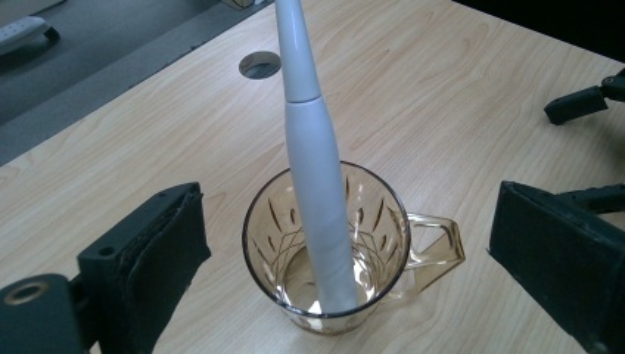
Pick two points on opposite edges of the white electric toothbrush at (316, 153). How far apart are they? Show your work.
Actual span ≈ 2.2 cm
Edges: (290, 158), (338, 150)
Span in pixels = √((338 − 290)² + (158 − 150)²) = 49 px
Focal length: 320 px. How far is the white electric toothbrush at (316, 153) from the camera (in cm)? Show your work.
Distance from the camera = focal length × actual span ÷ span in pixels = 320 × 2.2 ÷ 49 = 14.4 cm
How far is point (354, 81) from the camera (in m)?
0.343
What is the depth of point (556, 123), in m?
0.295
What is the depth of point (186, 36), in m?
1.395
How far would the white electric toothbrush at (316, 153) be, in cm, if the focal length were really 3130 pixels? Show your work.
Distance from the camera = focal length × actual span ÷ span in pixels = 3130 × 2.2 ÷ 49 = 140.5 cm
